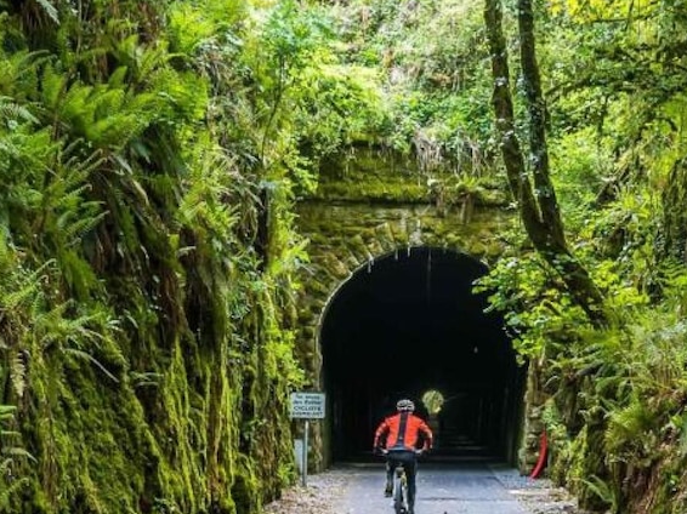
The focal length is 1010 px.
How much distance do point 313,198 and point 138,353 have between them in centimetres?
1203

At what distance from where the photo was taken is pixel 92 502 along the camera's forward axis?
289 inches

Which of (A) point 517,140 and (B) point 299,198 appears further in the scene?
(B) point 299,198

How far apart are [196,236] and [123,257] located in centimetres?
160

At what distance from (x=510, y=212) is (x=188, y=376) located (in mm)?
11231

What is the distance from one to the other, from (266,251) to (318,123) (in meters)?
5.15

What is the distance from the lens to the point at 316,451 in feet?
70.0

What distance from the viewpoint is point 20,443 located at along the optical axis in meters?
6.32

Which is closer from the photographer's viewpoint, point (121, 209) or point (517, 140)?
point (121, 209)

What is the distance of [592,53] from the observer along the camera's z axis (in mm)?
11453

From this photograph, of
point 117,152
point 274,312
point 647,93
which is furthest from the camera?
point 274,312

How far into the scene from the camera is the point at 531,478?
20563 millimetres

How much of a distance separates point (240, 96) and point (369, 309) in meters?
17.0

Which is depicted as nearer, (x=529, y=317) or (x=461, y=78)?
(x=529, y=317)

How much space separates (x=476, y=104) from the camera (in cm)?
1475

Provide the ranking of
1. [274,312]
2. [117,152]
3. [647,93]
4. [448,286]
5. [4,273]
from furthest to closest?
[448,286] → [274,312] → [647,93] → [117,152] → [4,273]

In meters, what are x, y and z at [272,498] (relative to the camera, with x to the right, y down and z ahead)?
(-1.08, 3.68, 15.23)

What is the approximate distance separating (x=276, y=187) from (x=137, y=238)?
577 cm

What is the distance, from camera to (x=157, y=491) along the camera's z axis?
8953 mm

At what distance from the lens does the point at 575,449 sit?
15994mm

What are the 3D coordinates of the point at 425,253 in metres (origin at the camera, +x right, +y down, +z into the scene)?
(1.86, -0.07, 22.84)

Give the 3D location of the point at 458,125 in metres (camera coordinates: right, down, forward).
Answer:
(2.03, -2.32, 17.89)

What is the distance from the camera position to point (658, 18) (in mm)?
11634
